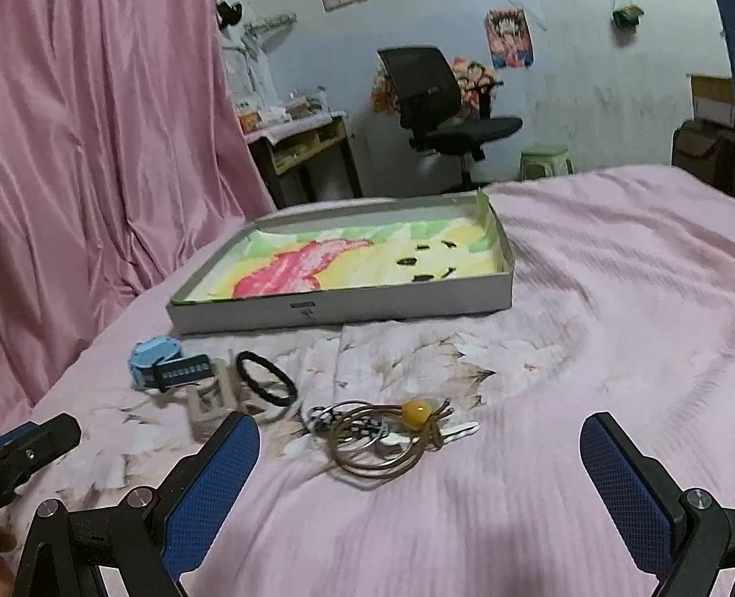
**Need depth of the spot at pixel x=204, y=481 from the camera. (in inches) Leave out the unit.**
3.1

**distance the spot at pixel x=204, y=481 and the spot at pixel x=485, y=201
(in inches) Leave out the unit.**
17.5

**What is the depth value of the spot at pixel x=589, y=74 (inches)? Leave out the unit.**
64.0

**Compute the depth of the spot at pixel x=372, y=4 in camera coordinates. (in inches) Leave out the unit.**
66.1

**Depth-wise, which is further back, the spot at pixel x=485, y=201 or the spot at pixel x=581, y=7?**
spot at pixel x=581, y=7

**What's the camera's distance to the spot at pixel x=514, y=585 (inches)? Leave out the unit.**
4.0

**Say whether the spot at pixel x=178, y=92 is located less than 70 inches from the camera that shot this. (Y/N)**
Y

